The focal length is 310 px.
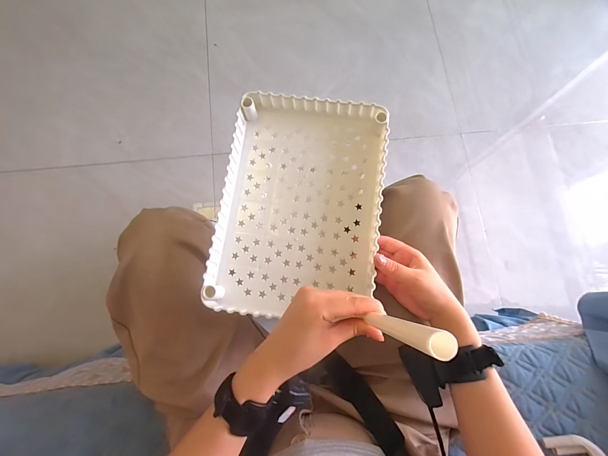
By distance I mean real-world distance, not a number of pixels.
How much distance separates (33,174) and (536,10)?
215.9 cm

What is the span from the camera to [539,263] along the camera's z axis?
0.948 meters

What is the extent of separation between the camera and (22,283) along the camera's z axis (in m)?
0.941

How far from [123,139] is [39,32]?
723 mm

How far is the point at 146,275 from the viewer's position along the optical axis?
0.395 metres

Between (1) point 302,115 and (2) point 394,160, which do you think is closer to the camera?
(1) point 302,115

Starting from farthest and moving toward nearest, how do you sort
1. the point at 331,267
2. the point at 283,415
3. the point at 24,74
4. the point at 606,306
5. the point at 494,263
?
the point at 24,74
the point at 494,263
the point at 606,306
the point at 331,267
the point at 283,415

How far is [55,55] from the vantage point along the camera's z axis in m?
1.189

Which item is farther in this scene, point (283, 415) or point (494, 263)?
point (494, 263)

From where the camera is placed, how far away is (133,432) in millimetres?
478

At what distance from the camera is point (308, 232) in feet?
1.343

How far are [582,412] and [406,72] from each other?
1.047 m

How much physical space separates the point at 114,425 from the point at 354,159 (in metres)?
0.530

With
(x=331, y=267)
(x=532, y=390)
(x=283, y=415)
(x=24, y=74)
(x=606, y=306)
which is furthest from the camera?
(x=24, y=74)

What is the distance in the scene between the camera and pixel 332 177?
42.5 cm

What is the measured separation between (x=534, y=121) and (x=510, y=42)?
47.7 centimetres

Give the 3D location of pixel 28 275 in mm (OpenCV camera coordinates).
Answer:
(-836, 146, 957)

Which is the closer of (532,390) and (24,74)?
(532,390)

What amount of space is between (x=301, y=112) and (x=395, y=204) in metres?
0.184

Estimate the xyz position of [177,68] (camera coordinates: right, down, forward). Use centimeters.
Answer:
(-42.9, -54.2, 106.7)

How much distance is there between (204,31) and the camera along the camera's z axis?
43.29 inches

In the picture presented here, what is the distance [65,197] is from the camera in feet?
3.227

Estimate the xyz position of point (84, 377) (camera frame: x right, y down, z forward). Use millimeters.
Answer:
(-389, 265, 557)
